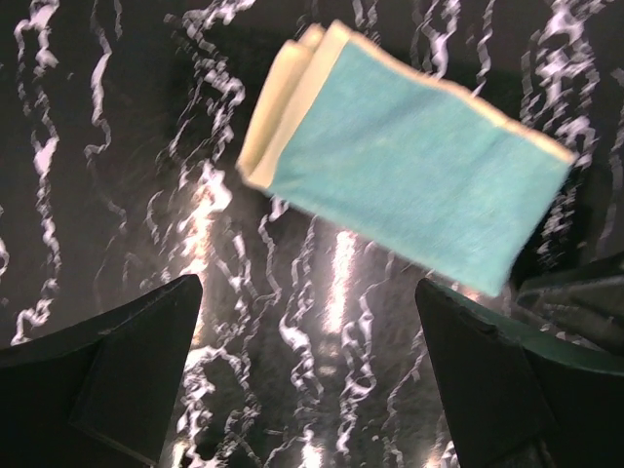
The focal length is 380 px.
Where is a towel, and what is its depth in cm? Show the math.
Position in the image: (382, 148)
Opposite edges: (264, 87), (533, 229)
Size in the image = √((533 - 264)² + (229 - 87)²) = 304 px
True size ≈ 23.7 cm
Depth = focal length × true size / size in the image = 380 × 23.7 / 304 = 29.6 cm
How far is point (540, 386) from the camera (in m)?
0.071
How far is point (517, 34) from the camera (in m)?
0.296
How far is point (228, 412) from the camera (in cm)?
33.6
